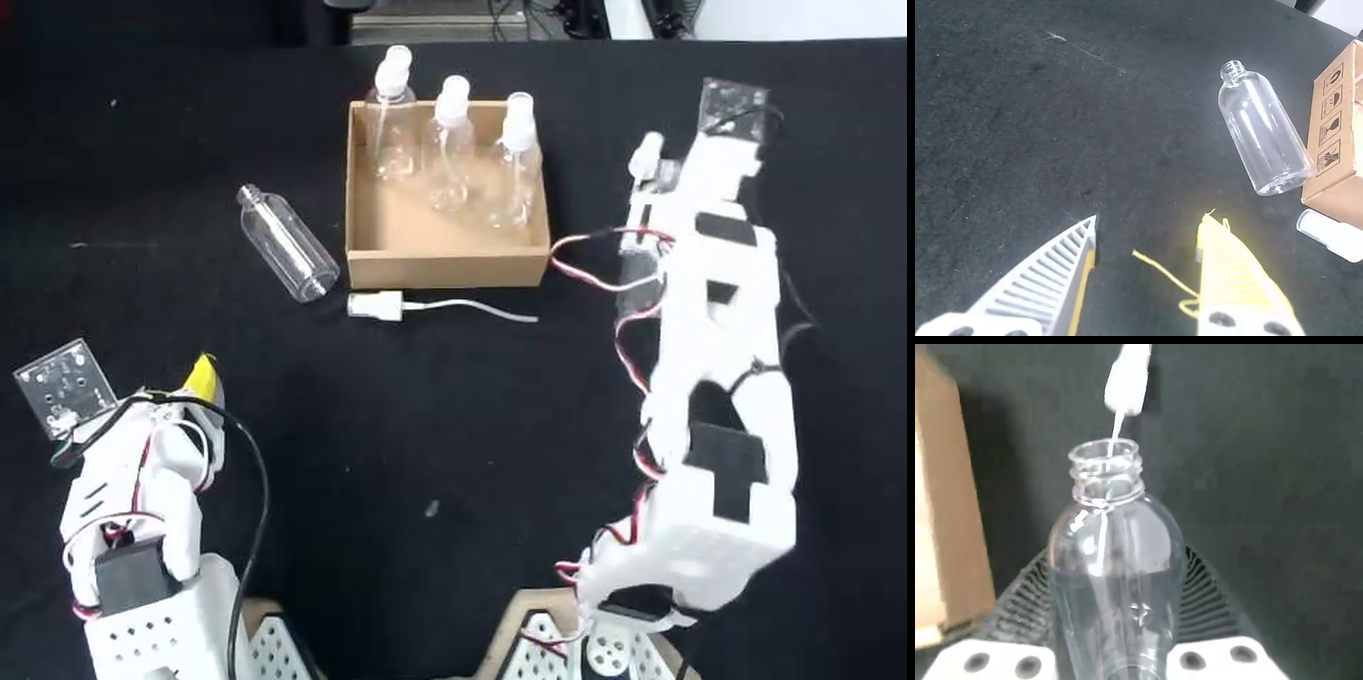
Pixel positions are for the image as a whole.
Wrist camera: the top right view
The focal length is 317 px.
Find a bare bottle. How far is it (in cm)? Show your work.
Position in the image: (1265, 136)
Endpoints: (1231, 60), (1289, 189)
Apparent size = √((1289 - 1231)² + (189 - 60)²) = 141 px
Actual size ≈ 10.7 cm
Distance = focal length × actual size / apparent size = 317 × 10.7 / 141 = 24.1 cm
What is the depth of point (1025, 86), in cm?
24.3
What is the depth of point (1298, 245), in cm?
22.8
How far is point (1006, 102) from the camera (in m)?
0.233
